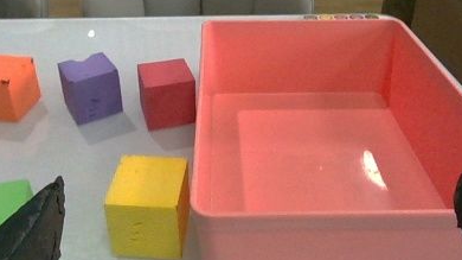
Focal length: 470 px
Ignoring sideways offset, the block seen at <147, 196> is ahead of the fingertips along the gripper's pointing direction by 211 millimetres.
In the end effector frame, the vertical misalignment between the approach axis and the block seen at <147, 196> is 203 millimetres down.
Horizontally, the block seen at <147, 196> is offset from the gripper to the left.
